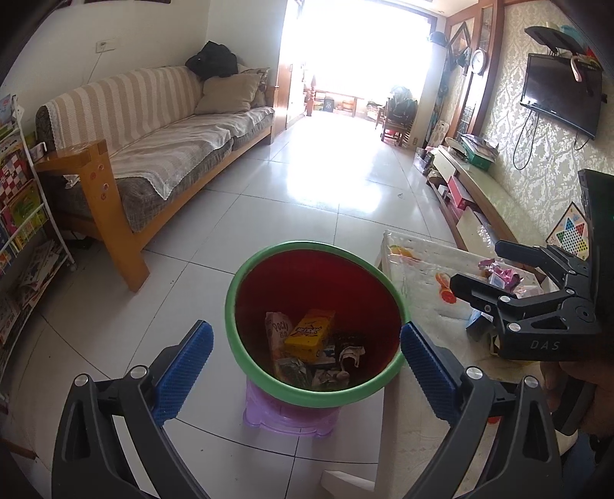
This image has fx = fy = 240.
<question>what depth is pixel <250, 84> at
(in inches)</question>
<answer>58.2 in</answer>
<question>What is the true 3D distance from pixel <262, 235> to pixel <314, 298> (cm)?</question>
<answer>72.8 cm</answer>
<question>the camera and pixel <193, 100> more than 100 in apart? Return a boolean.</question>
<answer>false</answer>
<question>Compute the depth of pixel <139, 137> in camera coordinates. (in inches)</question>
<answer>40.2 in</answer>
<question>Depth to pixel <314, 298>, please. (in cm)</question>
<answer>43.6 cm</answer>
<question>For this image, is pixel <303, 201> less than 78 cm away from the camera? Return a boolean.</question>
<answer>false</answer>
